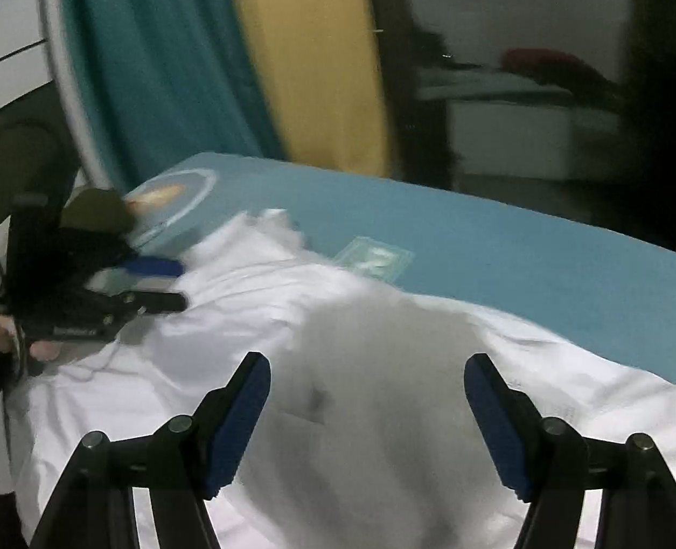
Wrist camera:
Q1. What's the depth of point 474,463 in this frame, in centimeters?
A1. 14.3 centimeters

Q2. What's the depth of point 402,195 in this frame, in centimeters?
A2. 41.5 centimeters

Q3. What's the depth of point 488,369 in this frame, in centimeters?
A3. 9.6 centimeters

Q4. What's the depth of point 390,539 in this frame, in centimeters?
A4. 13.2 centimeters

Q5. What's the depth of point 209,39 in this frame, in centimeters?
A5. 47.7 centimeters

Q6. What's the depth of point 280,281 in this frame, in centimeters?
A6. 26.7 centimeters

